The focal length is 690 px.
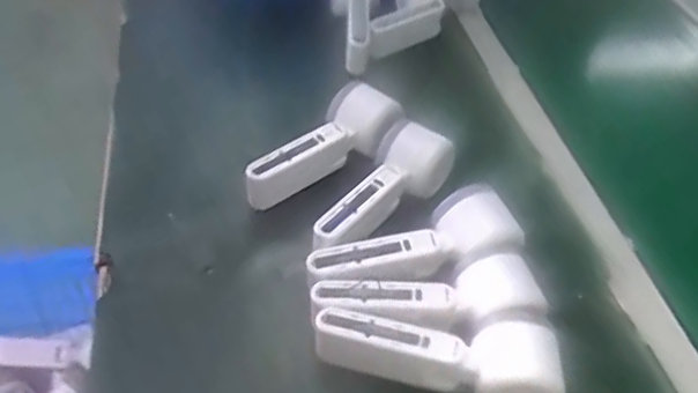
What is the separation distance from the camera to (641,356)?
498 millimetres

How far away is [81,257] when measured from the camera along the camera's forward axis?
0.866 meters

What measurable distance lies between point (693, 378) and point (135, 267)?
0.409 m

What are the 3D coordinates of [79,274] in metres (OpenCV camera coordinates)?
(-0.342, 0.099, 0.873)

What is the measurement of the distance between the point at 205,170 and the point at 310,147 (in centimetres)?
32.5

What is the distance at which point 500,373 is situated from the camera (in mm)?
440

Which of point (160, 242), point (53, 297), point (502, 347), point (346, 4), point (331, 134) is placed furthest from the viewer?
point (53, 297)

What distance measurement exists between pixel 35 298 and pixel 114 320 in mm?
473

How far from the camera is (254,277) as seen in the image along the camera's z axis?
536mm

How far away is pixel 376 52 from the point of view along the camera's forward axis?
2.319 feet

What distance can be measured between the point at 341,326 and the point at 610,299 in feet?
0.707

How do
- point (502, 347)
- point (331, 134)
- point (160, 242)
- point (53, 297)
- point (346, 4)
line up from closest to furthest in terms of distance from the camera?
point (502, 347), point (160, 242), point (331, 134), point (346, 4), point (53, 297)

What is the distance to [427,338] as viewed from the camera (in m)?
0.454

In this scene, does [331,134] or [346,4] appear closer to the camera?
[331,134]

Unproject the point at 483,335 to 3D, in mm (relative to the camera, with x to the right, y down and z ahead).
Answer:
(90, 93, 459)

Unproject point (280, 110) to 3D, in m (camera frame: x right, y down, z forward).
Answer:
(-0.088, -0.111, 0.886)

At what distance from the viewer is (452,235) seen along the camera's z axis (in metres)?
0.514

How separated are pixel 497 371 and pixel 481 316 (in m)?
0.044

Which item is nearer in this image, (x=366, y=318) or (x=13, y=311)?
(x=366, y=318)

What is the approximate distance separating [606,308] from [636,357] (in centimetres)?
4.2

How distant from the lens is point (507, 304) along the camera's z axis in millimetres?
477

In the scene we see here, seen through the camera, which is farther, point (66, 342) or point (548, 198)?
point (66, 342)

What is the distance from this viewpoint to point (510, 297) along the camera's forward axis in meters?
0.479
